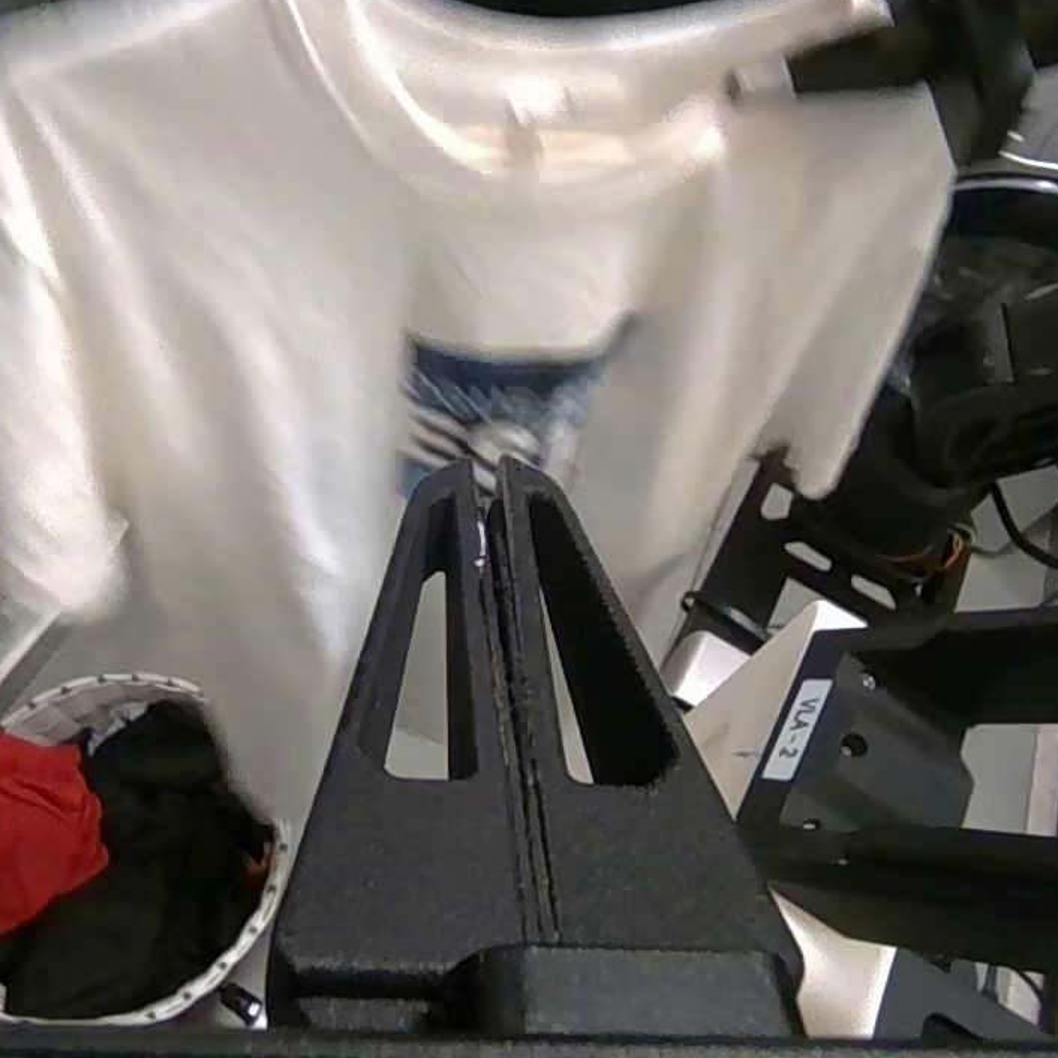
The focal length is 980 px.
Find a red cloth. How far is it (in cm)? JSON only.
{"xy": [12, 835], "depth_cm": 95.5}
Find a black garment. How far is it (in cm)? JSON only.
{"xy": [158, 863], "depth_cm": 100.4}
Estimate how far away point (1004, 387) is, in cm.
48.9
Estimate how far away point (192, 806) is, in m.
1.042
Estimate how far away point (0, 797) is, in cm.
97.1
